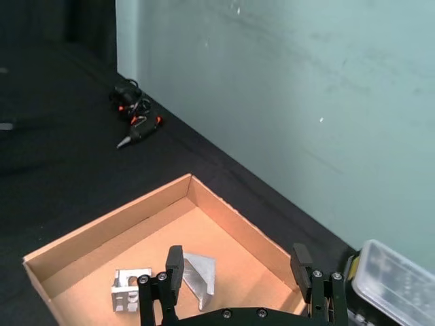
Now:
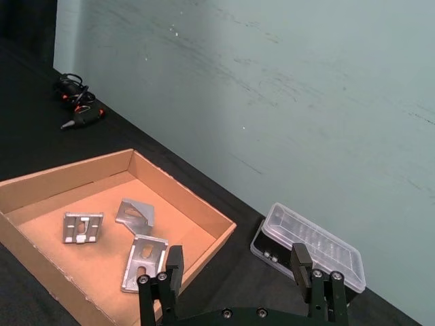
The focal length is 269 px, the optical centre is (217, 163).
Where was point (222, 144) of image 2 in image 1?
[295, 138]
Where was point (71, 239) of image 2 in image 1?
[121, 308]
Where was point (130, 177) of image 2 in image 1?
[189, 205]
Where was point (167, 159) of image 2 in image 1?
[231, 174]
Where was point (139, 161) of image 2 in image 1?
[199, 189]
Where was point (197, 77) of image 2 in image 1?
[264, 61]
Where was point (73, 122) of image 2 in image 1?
[129, 138]
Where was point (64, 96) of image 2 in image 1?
[120, 108]
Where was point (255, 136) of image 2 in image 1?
[336, 130]
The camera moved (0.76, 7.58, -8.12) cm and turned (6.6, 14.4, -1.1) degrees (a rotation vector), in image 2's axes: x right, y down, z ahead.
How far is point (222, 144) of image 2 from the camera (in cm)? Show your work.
Same point in image 1: (295, 138)
Lens distortion: small
Without the rotation = (295, 138) rotated by (-6.6, -14.4, 1.1) degrees = (225, 170)
Parallax in y = 170 − 144 = 26 px
Pixels from centre = 170 − 163 = 7 px
Depth = (focal length × move down − pixels from centre × move ahead) ÷ parallax = (269 × 7.58 − 7 × (-8.12)) ÷ 26 = (2039.02 − (-56.84)) ÷ 26 = 2095.86 ÷ 26 = 80.6 cm
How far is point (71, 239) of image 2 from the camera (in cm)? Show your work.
Same point in image 1: (121, 308)
Lens distortion: small
Without the rotation = (121, 308) rotated by (-6.6, -14.4, 1.1) degrees = (19, 373)
Parallax in y = 373 − 239 = 134 px
Pixels from centre = 373 − 163 = 210 px
Depth = (focal length × move down − pixels from centre × move ahead) ÷ parallax = (269 × 7.58 − 210 × (-8.12)) ÷ 134 = (2039.02 − (-1705.2)) ÷ 134 = 3744.22 ÷ 134 = 27.9 cm
